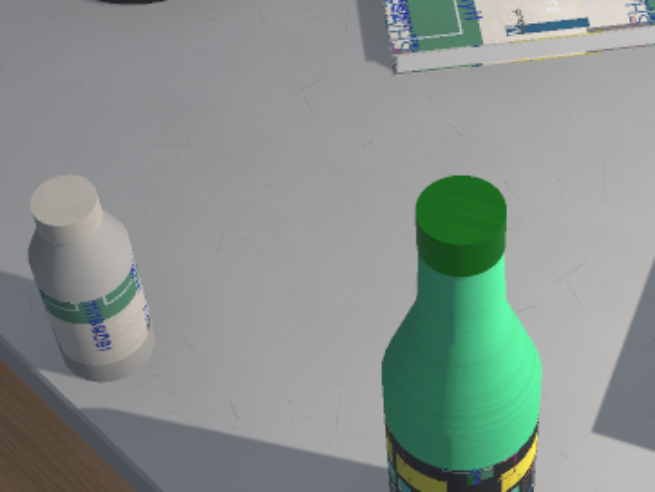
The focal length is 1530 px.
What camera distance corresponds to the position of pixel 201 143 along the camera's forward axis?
846mm

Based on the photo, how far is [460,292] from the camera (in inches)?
20.19

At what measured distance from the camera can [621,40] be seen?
865mm

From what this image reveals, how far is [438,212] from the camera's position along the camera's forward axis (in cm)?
50.2

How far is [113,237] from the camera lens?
0.694m

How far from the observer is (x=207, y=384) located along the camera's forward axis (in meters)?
0.745

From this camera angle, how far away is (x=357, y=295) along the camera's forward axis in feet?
2.535

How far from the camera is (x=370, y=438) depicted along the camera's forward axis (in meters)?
0.719

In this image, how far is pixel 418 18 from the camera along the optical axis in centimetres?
87.3
